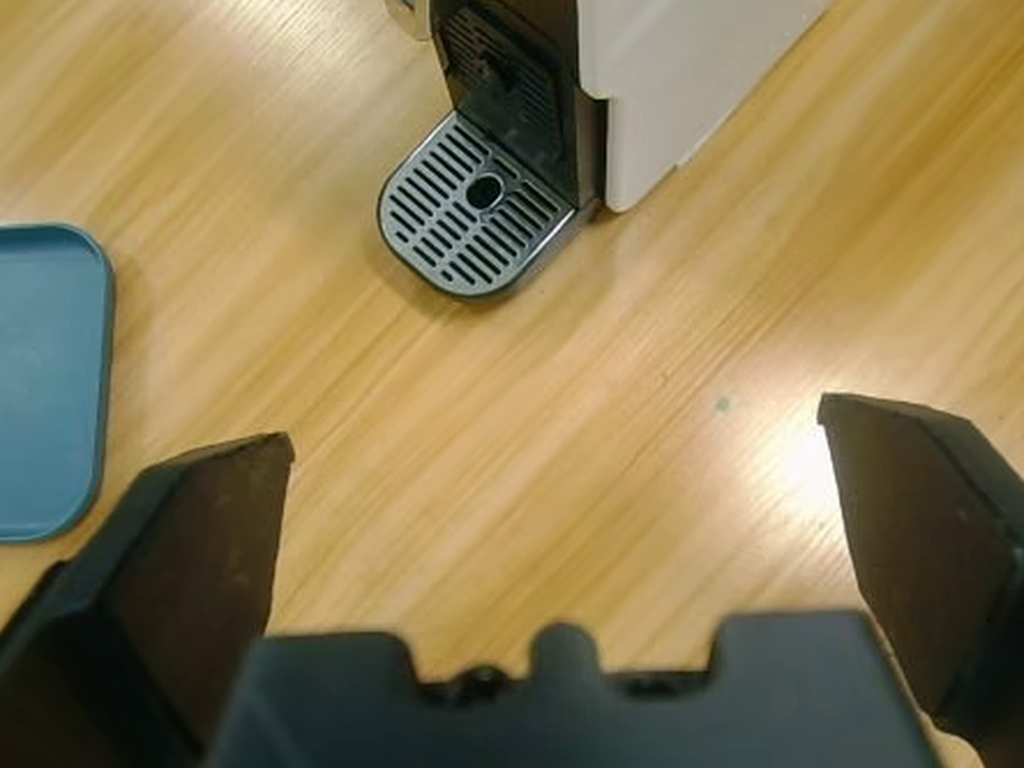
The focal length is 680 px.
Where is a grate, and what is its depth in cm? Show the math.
Location: (469, 217)
Edges: (403, 162), (527, 266)
Apparent size = sqrt((527 - 403)**2 + (266 - 162)**2) = 162 px
True size ~ 8.4 cm
Distance = focal length * true size / apparent size = 680 * 8.4 / 162 = 35.3 cm
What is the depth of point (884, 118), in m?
0.361
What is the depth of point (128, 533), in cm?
8.2
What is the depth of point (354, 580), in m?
0.342
